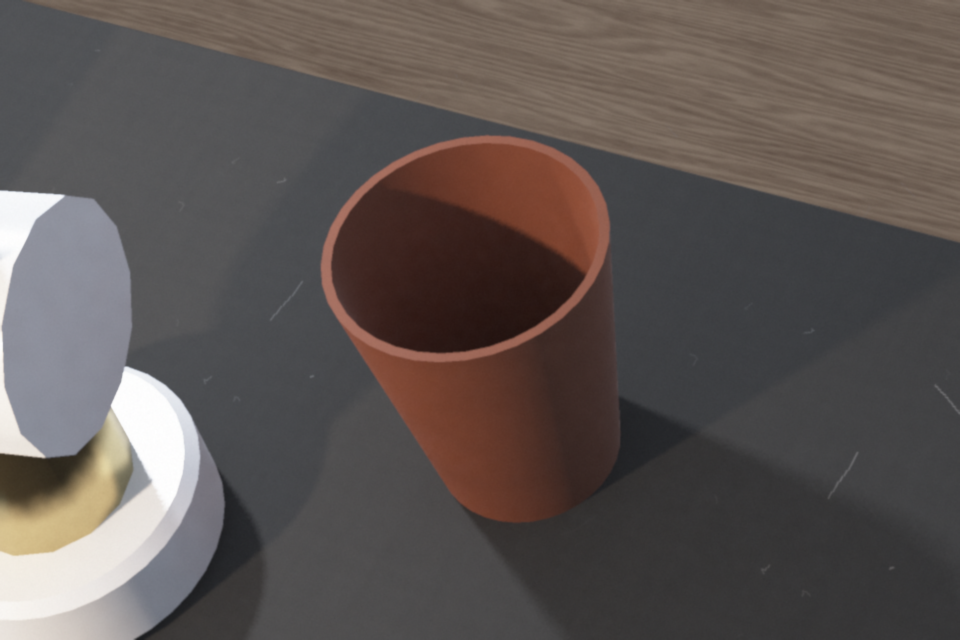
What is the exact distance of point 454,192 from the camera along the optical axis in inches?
27.21

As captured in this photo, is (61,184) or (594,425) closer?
(594,425)

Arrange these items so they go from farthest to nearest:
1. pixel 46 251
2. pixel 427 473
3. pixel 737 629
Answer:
pixel 427 473 > pixel 737 629 > pixel 46 251

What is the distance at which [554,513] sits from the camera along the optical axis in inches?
27.94

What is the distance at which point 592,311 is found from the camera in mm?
643

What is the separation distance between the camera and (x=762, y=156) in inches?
79.53

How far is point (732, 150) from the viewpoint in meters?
2.032

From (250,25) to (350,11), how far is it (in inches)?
4.12

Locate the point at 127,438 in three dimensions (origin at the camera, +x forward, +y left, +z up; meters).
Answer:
(0.717, 0.113, -0.038)

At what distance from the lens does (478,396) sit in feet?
2.112

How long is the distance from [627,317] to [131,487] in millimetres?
175

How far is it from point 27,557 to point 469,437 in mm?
147

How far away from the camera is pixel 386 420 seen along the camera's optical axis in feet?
2.458

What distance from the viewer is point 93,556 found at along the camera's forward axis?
69.4cm

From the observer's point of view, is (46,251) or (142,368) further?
(142,368)

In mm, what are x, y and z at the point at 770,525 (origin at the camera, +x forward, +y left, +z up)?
(692, -90, -63)

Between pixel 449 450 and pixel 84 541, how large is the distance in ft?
0.391
